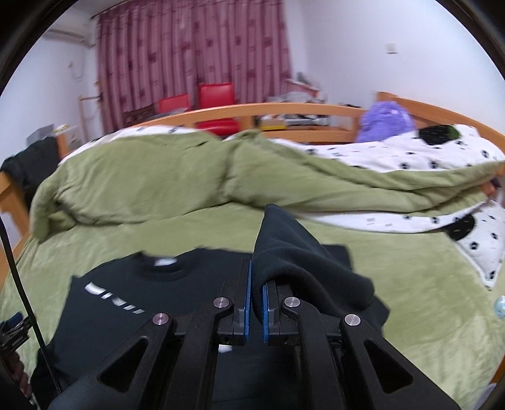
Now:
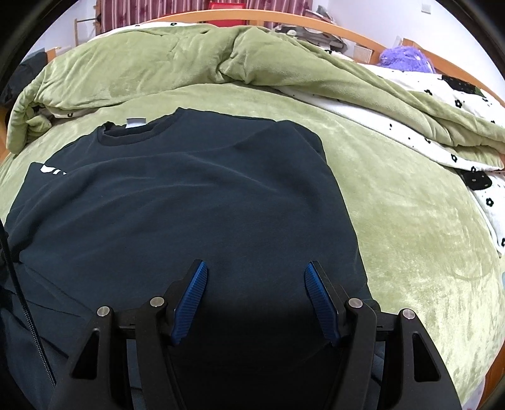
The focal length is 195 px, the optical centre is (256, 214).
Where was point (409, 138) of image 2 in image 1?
[386, 225]
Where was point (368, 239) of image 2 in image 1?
hidden
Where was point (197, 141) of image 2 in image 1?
[219, 284]
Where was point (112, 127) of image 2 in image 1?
[143, 258]
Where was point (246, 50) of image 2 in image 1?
[242, 174]
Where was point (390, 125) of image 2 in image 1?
[369, 219]
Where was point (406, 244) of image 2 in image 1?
hidden
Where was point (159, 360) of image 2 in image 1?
on the gripper
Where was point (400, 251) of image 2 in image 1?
hidden
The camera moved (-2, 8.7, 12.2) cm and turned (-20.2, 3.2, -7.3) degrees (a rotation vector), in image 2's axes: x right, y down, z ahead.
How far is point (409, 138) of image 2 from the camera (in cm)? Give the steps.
In image 1: (386, 225)
Lens distortion: too large to triangulate
Depth ≈ 31.1 cm
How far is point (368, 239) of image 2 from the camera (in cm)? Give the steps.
In image 1: hidden, so can't triangulate
Depth ≈ 16.8 cm
